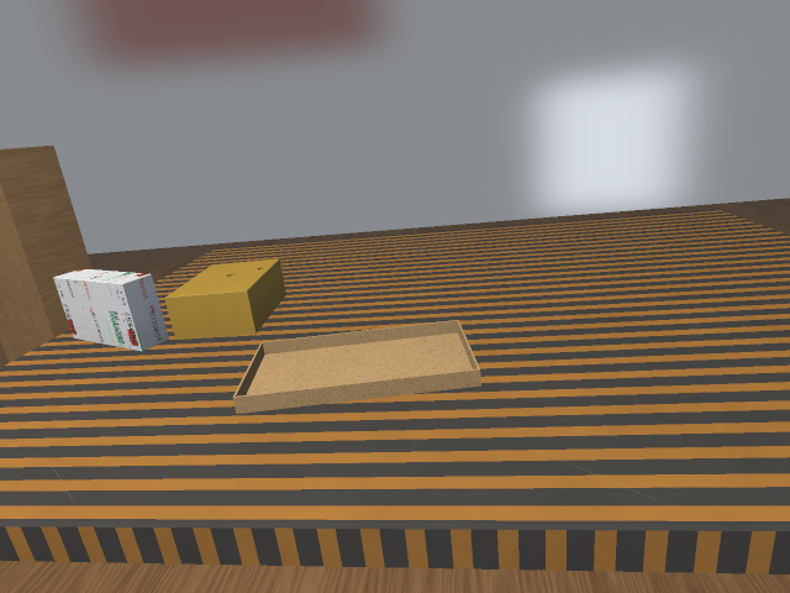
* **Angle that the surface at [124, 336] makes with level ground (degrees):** 90
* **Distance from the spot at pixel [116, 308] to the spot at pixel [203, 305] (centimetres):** 8.4
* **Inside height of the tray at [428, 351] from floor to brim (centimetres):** 1.2
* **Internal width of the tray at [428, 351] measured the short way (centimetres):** 9.9
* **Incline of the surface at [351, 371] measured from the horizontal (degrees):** 0
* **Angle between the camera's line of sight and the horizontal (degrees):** 19
